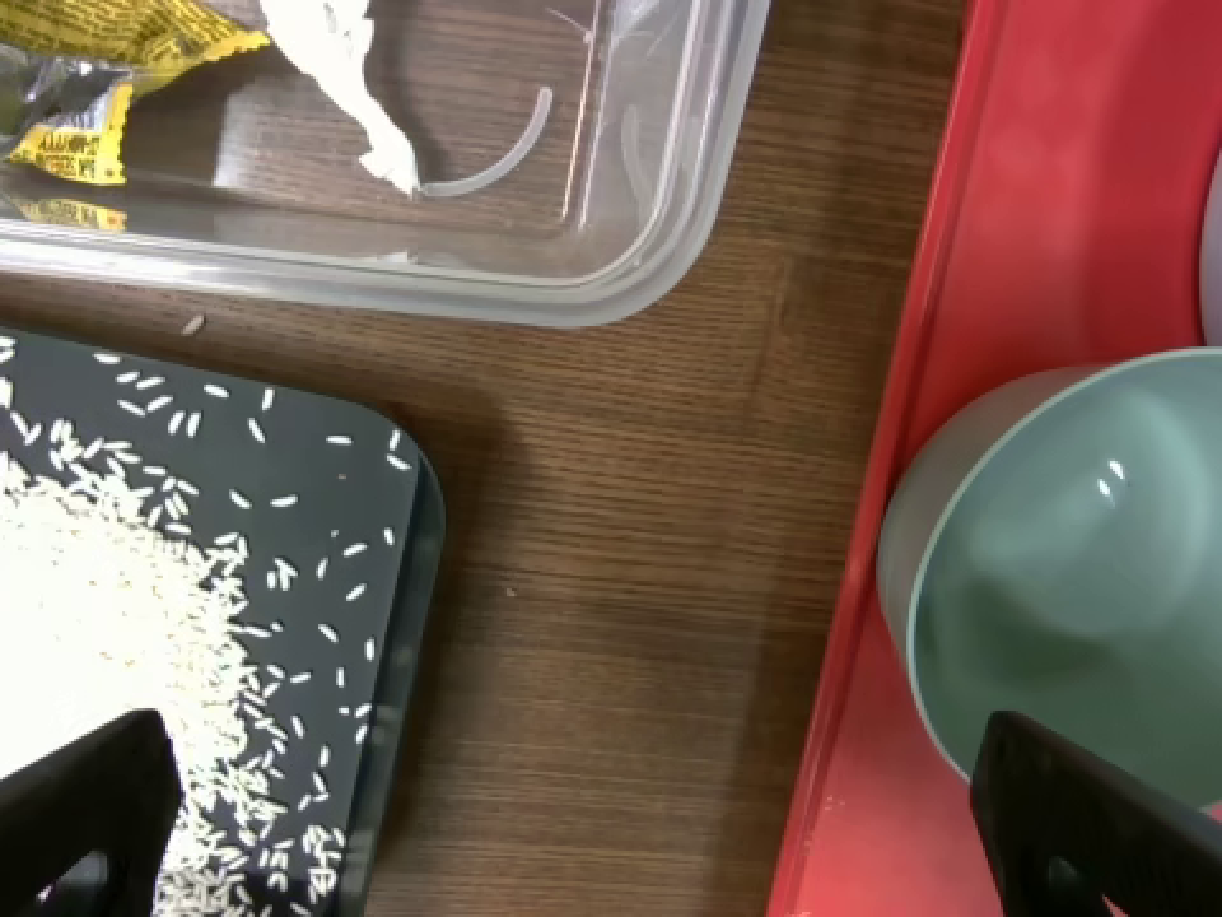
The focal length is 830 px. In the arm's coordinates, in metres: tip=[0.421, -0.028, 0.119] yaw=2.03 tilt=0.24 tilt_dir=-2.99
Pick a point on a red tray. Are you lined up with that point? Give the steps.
Red tray: at (1098, 87)
Where the gripper would land: (544, 477)
Offset right in the picture ≈ 0.140 m
Offset up in the picture ≈ 0.100 m
Picture right, in the arm's axes = (cos(yaw), sin(yaw)) = (cos(2.03), sin(2.03)) = (-0.443, 0.896)
Picture up, in the arm's axes = (-sin(yaw), cos(yaw)) = (-0.896, -0.443)
Move = offset right · picture right + offset up · picture up = 0.140 · (-0.443, 0.896) + 0.100 · (-0.896, -0.443) = (-0.152, 0.081) m
Goal = tip + move = (0.421, -0.028) + (-0.152, 0.081) = (0.269, 0.053) m
Distance to move = √((-0.152)² + 0.081²) = 0.172 m
Lined up (within 0.02 m)? 0.172 ≥ 0.02, so no
